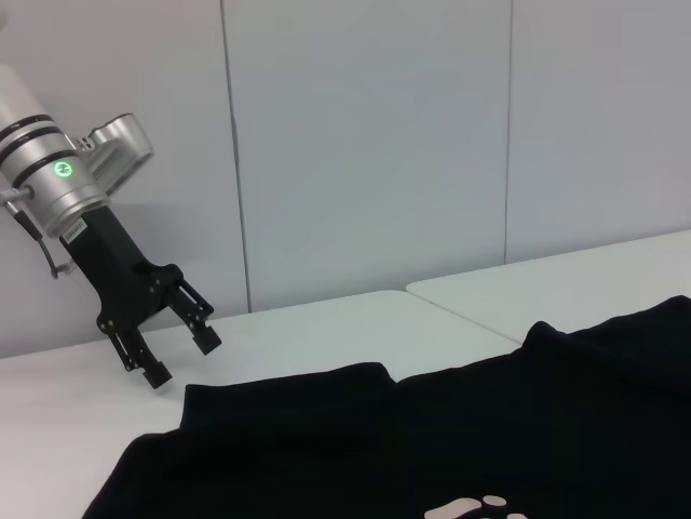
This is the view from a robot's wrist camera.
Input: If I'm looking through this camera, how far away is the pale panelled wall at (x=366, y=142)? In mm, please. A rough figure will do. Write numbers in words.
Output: Eight hundred thirty-seven millimetres.
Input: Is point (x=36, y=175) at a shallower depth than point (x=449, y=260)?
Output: Yep.
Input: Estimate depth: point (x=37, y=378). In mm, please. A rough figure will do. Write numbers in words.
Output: Six hundred twenty-four millimetres.
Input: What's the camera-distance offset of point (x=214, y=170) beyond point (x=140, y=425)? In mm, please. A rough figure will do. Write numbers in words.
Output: Two hundred forty-one millimetres.
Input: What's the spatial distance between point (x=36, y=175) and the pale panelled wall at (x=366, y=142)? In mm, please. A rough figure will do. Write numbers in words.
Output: Four hundred twenty-one millimetres.
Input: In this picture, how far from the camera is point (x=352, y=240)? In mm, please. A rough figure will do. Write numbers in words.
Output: Eight hundred sixty-six millimetres.
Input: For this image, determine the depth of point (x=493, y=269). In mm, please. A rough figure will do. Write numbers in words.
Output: Nine hundred twenty-five millimetres.
